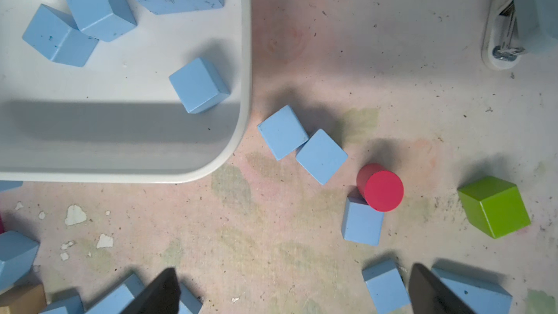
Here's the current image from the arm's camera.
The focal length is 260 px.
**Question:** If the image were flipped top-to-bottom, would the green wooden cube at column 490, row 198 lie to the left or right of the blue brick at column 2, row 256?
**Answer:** right

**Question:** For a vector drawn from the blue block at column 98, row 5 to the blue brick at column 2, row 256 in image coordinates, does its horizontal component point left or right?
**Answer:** left

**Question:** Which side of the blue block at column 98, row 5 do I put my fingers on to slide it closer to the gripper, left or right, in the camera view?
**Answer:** left

